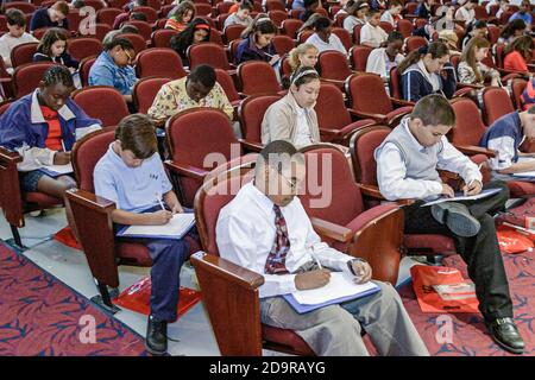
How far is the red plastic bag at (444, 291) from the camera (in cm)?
262.9
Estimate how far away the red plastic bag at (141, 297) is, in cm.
255.1
